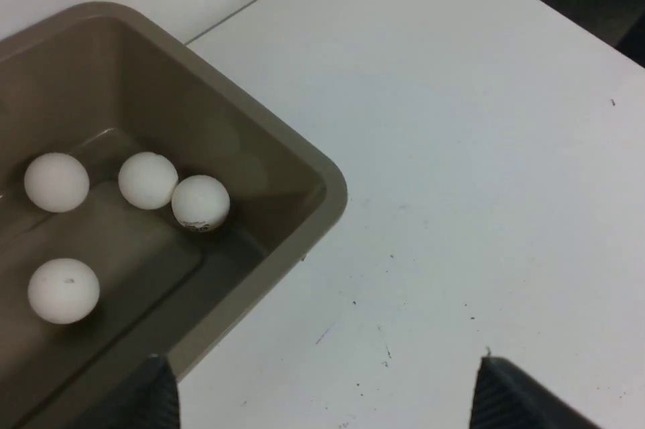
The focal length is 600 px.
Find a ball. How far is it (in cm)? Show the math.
Pixel: (56, 175)
Edge pixels: (47, 210), (66, 154)
Apparent size = √((66 - 47)² + (210 - 154)²) = 59 px
Physical size ≈ 4.0 cm
Distance from the camera = focal length × physical size / apparent size = 600 × 4.0 / 59 = 40.7 cm
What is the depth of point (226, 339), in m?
0.41
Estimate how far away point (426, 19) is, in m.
0.62
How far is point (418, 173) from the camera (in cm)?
51.6
